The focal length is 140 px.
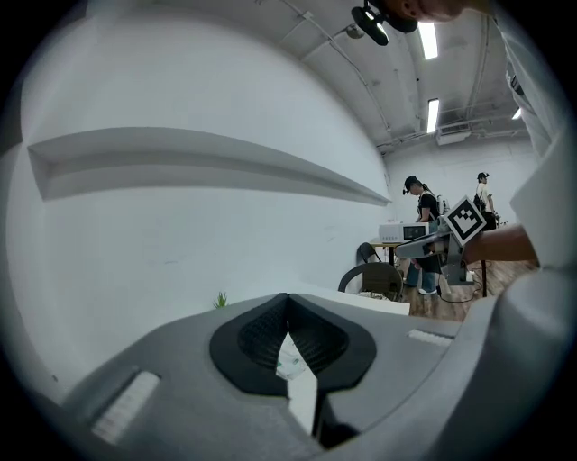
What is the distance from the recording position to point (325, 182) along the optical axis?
1172 millimetres

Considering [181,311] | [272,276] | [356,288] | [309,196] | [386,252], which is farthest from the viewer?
[386,252]

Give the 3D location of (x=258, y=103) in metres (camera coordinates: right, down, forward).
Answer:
(-0.152, -0.641, 0.543)

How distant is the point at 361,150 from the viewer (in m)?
1.754

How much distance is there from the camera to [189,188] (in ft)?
1.569

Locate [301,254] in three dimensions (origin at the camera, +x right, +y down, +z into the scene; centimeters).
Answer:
(8.9, 16.9, 88.5)

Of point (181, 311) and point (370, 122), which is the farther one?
point (370, 122)

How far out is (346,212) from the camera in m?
1.430

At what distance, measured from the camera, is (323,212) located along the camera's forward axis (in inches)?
43.32

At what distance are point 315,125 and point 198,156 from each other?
0.852m

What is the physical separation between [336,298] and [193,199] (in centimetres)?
76.7

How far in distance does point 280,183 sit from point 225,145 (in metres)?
0.399

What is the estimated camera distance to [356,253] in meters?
1.541

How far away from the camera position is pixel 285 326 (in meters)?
0.100

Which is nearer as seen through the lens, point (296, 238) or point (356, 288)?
point (296, 238)

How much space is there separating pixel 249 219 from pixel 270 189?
0.726 feet

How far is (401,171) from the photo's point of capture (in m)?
3.451
